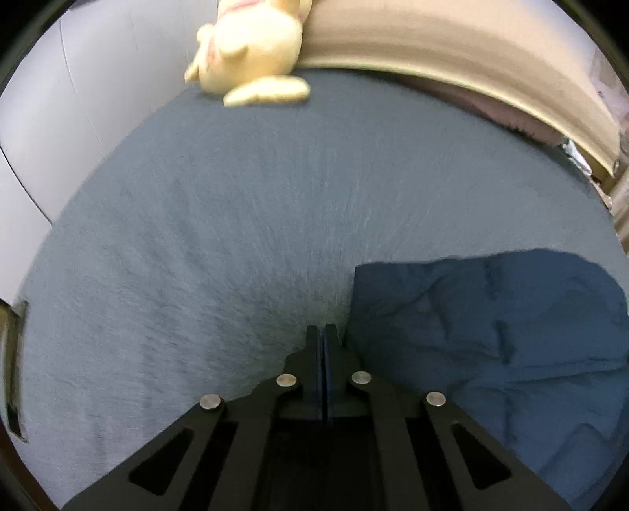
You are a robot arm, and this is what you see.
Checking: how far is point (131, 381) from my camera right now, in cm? approximately 10.9 centimetres
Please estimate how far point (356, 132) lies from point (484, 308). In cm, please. approximately 22.7 centimetres
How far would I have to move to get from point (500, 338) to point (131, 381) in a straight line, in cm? approximately 23.6 centimetres
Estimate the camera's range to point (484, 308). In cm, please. approximately 12.7 centimetres
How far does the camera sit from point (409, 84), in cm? approximately 39.8 centimetres
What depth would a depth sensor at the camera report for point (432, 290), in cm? approximately 14.0 centimetres
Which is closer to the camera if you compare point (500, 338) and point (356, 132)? point (500, 338)
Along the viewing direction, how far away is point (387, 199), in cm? approximately 19.2 centimetres
